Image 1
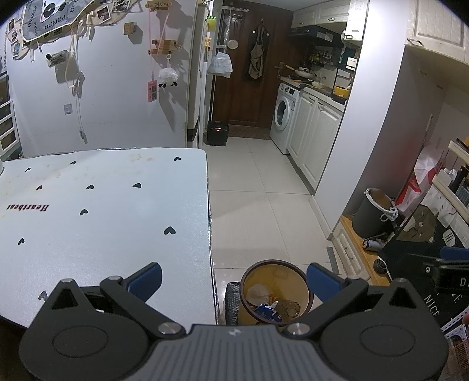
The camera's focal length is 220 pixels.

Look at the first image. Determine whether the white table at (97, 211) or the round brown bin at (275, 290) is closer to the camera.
The white table.
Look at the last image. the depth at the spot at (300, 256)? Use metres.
1.439 m.
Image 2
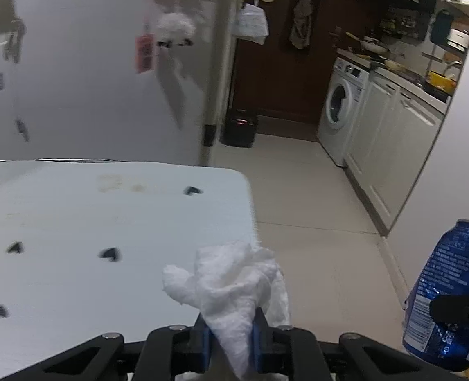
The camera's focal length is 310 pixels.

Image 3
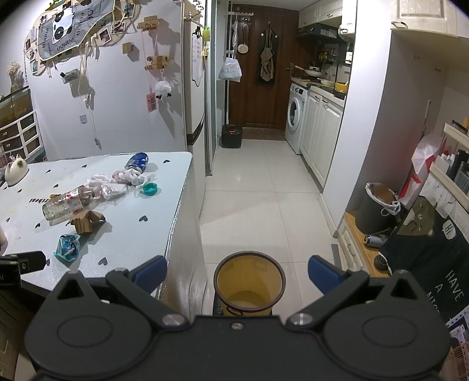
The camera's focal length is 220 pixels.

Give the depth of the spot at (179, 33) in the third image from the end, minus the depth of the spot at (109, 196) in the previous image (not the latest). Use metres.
0.191 m.
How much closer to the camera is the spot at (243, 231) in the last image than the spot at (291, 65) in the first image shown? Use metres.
0.910 m.
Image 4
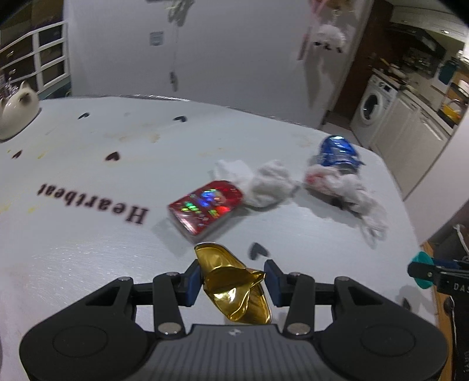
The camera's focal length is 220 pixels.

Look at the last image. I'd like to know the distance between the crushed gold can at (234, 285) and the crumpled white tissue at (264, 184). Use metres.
0.181 m.
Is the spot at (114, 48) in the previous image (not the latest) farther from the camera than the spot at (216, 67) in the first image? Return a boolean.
False
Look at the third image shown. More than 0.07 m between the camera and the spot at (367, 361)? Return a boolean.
False
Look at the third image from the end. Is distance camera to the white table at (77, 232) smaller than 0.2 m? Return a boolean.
False
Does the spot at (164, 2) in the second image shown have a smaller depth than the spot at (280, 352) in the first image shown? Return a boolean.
False
